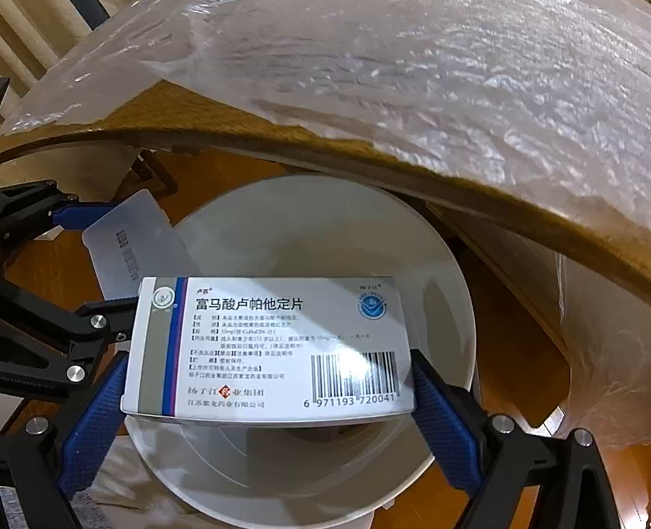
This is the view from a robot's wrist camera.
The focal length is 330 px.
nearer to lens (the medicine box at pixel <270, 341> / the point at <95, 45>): The medicine box at pixel <270, 341>
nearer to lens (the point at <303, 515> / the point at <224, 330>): The point at <224, 330>
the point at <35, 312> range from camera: 9.0 centimeters
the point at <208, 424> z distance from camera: 8.5 centimeters
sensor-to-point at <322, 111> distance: 7.7 centimeters
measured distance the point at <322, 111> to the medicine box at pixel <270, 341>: 6.5 centimeters
